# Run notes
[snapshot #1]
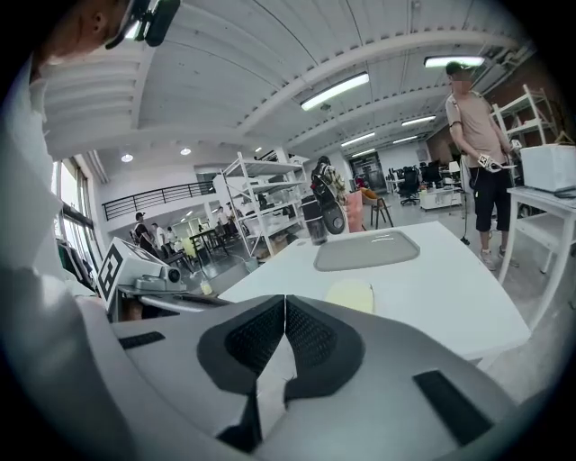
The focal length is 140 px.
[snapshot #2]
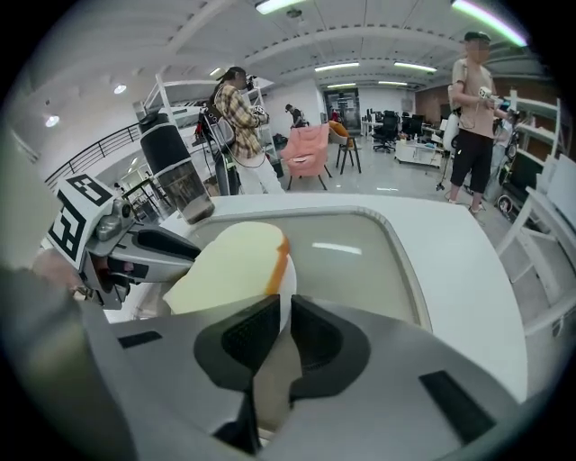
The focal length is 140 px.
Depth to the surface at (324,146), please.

5 feet

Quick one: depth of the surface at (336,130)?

6 feet

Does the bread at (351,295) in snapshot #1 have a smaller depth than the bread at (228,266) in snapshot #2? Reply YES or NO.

NO

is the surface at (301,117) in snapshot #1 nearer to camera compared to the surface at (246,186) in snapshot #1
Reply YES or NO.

NO

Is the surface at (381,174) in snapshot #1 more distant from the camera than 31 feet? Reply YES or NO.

NO

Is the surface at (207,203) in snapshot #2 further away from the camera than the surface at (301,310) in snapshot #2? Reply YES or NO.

YES

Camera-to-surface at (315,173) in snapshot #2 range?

6 feet

